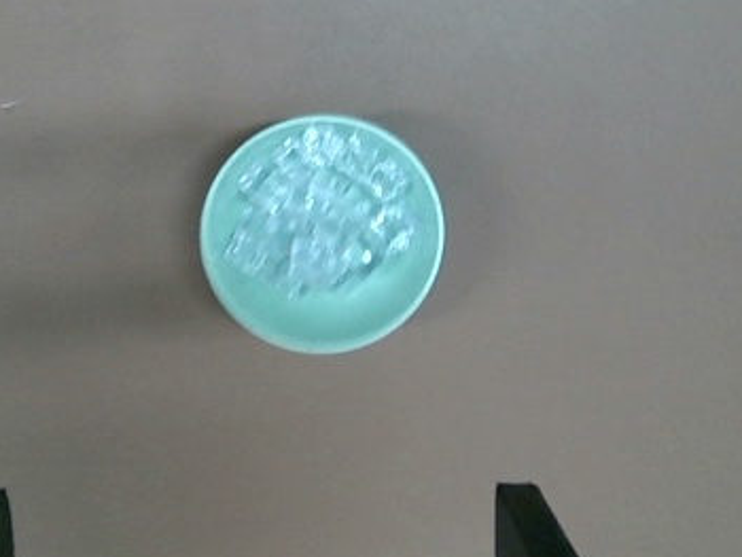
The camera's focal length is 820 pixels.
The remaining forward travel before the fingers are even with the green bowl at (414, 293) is 0.299 m.
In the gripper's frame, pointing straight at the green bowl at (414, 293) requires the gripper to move down.
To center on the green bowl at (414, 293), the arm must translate right.
